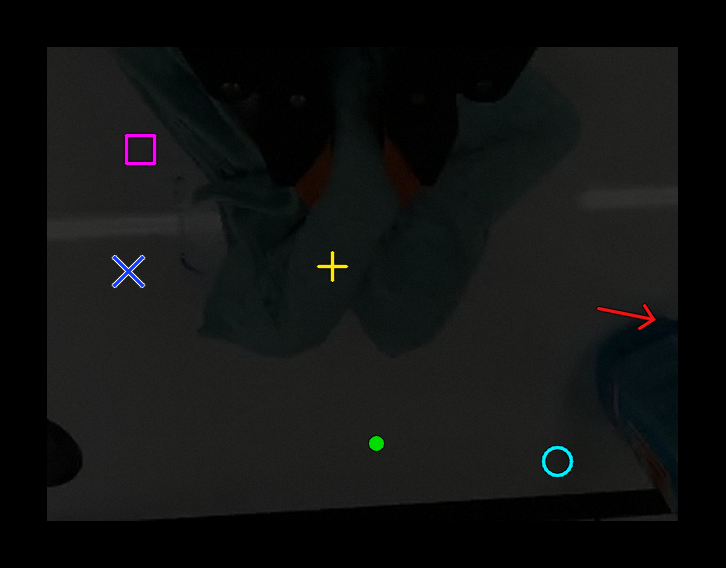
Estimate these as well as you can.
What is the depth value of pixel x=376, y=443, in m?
~0.312 m

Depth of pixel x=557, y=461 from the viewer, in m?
~0.323 m

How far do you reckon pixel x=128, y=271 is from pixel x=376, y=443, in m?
~0.200 m

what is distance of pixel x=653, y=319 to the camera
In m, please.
~0.250 m

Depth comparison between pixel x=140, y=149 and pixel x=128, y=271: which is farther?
pixel x=128, y=271

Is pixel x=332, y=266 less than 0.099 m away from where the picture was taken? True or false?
false

